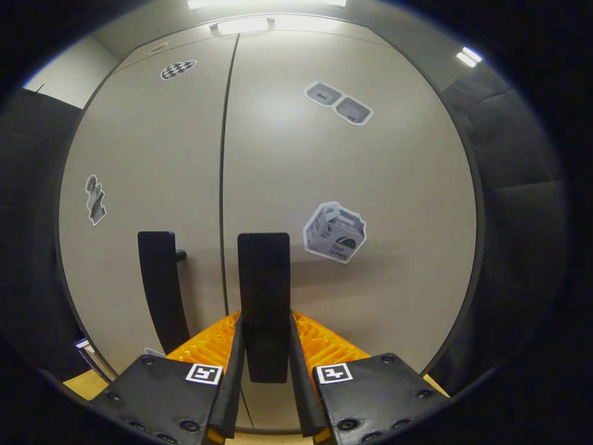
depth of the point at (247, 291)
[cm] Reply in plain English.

Looking through the camera, the point at (247, 291) is about 10.6cm away.

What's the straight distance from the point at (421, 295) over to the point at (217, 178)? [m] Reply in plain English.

A straight line from the point at (421, 295) to the point at (217, 178) would be 0.213m long.

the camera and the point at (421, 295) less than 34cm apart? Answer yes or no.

yes

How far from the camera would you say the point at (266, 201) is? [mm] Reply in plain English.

Relative to the camera, the point at (266, 201) sits at a depth of 142mm.

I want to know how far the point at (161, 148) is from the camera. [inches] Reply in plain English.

The z-distance from the camera to the point at (161, 148) is 5.4in.

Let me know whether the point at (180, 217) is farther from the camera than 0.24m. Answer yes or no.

no

